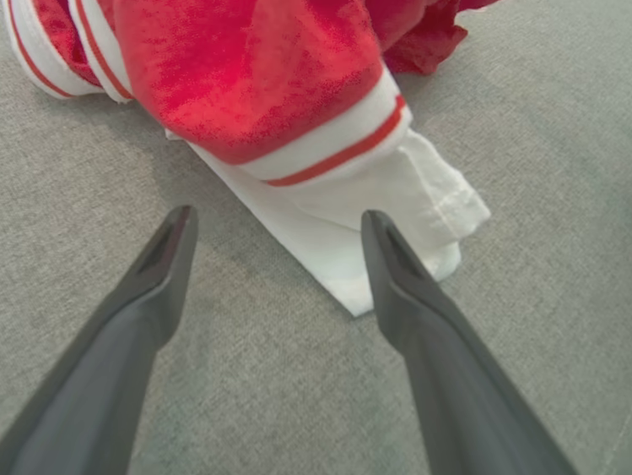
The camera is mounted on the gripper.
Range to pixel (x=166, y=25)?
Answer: 9.8 centimetres.
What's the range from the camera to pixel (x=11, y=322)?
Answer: 11.1 centimetres.
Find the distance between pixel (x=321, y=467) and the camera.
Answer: 11.9 centimetres.
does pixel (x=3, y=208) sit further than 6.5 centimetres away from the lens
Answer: Yep.
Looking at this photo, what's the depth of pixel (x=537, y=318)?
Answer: 17.0 centimetres.
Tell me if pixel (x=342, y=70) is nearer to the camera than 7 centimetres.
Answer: Nope.
